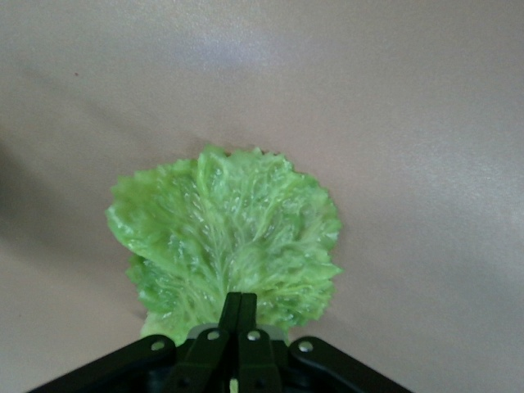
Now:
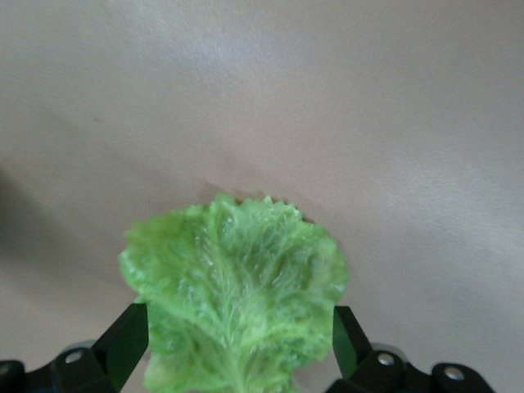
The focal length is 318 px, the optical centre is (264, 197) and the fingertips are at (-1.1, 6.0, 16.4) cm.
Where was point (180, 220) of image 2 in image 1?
[168, 176]
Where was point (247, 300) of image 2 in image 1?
[239, 253]
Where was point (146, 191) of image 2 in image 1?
[133, 147]
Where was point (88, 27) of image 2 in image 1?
out of view
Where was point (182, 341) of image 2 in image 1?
[177, 299]
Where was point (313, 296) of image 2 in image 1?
[305, 247]
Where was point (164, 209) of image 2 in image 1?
[152, 164]
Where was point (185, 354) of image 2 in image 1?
[181, 312]
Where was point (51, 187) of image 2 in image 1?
[36, 147]
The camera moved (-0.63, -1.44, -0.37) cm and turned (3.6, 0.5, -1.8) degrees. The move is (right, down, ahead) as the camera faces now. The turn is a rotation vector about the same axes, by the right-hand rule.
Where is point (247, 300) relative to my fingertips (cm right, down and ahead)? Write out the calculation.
Match in image 1: (239, 253)
Lens distortion: small
With the camera's turn undone = (239, 253) rotated by (-3.6, -0.5, 1.8) degrees = (234, 273)
Shift in y = 273 − 300 = -27 px
Pixels from centre = 273 − 197 = 76 px
Depth = (focal length × move down − pixels from centre × move ahead) ÷ shift = (318 × (-1.44) − 76 × (-0.37)) ÷ (-27) = (-457.92 − (-28.12)) ÷ (-27) = -429.8 ÷ (-27) = 15.9 cm
Right of the camera = (x − centre x) × depth ÷ focal length = (247 − 264) × 15.9 ÷ 318 = -0.9 cm
Down from the camera = (y − centre y) × depth ÷ focal length = (300 − 197) × 15.9 ÷ 318 = 5.2 cm
From the fingertips = (right, down, depth) − fingertips = (-0.9, 5.2, 15.9) − (-1.1, 6.0, 16.4) = (0.2, -0.8, -0.5) cm
Between the fingers? yes
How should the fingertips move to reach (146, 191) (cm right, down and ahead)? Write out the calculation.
Match in image 1: (133, 147)
Lens distortion: small
With the camera's turn undone = (133, 147) rotated by (-3.6, -0.5, 1.8) degrees = (132, 163)
Shift in y = 163 − 191 = -28 px
Pixels from centre = 163 − 197 = -34 px
Depth = (focal length × move down − pixels from centre × move ahead) ÷ shift = (318 × (-1.44) − (-34) × (-0.37)) ÷ (-28) = (-457.92 − 12.58) ÷ (-28) = -470.5 ÷ (-28) = 16.8 cm
Right of the camera = (x − centre x) × depth ÷ focal length = (146 − 264) × 16.8 ÷ 318 = -6.2 cm
Down from the camera = (y − centre y) × depth ÷ focal length = (191 − 197) × 16.8 ÷ 318 = -0.3 cm
From the fingertips = (right, down, depth) − fingertips = (-6.2, -0.3, 16.8) − (-1.1, 6.0, 16.4) = (-5.1, -6.3, 0.4) cm
Between the fingers? no
